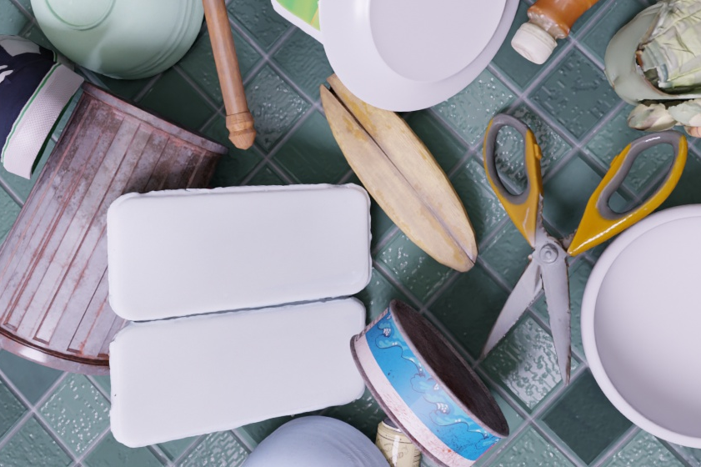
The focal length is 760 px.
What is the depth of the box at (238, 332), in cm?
58.4
